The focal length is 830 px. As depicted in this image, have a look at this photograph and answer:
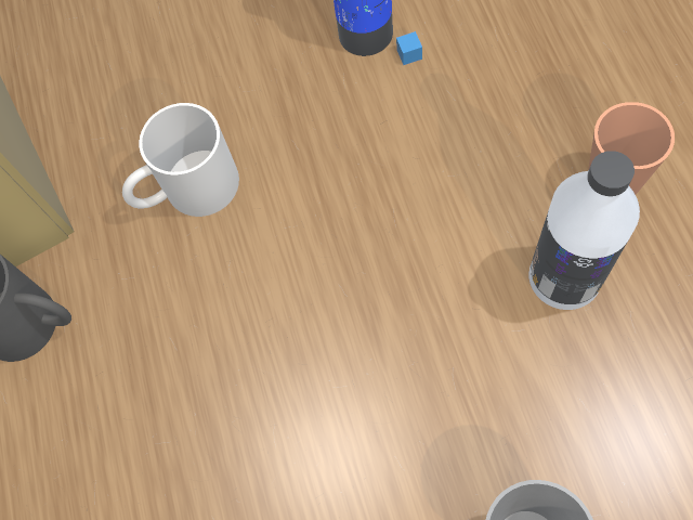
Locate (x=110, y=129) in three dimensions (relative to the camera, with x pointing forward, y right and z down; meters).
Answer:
(0.901, -0.257, -0.142)

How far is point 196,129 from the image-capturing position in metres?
0.836

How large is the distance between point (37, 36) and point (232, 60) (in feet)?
0.784

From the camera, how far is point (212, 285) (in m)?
0.821

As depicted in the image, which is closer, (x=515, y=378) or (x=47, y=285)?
(x=515, y=378)

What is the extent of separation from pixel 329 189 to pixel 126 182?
0.666 feet

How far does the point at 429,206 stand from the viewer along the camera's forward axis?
0.834 meters

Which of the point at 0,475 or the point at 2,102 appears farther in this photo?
the point at 2,102

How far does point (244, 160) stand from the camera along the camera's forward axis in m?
0.872

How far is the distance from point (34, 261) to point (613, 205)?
1.860 feet

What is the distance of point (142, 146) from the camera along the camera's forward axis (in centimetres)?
78.2

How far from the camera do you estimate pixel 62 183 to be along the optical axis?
0.880 metres

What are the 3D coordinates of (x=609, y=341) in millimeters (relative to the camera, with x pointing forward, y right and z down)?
(768, 239, 74)

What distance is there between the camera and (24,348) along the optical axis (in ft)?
2.584

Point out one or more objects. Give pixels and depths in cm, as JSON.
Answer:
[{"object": "mug", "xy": [183, 150], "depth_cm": 86.4}, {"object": "cube", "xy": [409, 48], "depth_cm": 88.2}, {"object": "cup", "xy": [635, 138], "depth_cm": 78.4}]

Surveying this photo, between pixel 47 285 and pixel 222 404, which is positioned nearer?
pixel 222 404

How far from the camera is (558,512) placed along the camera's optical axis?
2.238 ft

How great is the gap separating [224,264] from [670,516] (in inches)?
18.16
